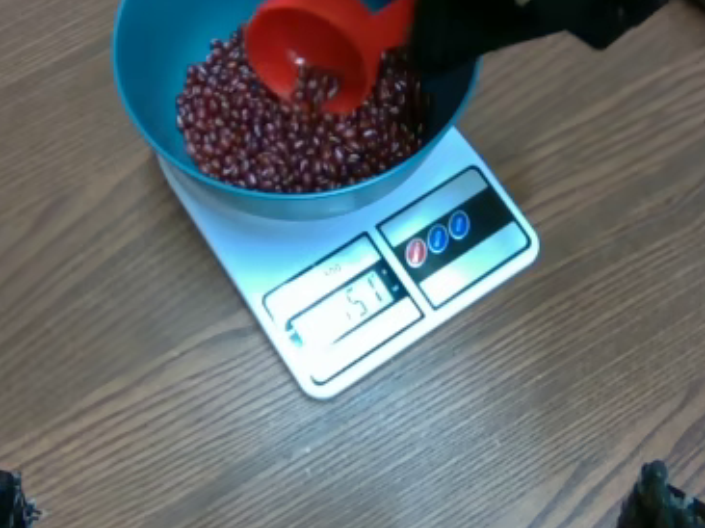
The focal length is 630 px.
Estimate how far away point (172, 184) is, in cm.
34.7
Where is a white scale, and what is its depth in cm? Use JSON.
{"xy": [357, 278], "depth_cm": 33.3}
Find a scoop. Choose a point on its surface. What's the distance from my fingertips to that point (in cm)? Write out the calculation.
Where the fingertips would meet: pixel (325, 508), depth ≈ 9.5 cm
Scoop: pixel (314, 27), depth ≈ 27.9 cm
Ahead = object depth - fingertip depth = 27.9 - 9.5 = 18.4 cm
Right of the fingertips ≈ -0.7 cm
Down from the fingertips ≈ -14.9 cm
Distance = √(ahead² + right² + down²) = √(18.4² + (-0.7)² + (-14.9)²) = 23.7 cm
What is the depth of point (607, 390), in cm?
33.1
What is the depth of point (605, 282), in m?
0.350
